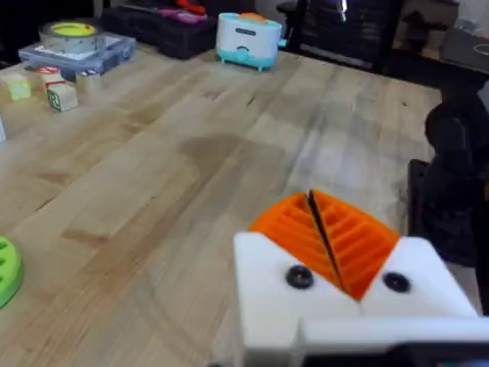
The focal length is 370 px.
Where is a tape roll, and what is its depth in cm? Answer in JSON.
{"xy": [69, 37], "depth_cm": 65.1}
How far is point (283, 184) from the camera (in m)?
0.484
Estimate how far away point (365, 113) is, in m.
0.693
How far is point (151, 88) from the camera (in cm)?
67.2
